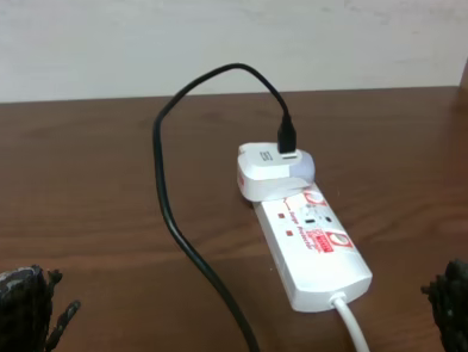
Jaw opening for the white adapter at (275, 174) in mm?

~69 mm.

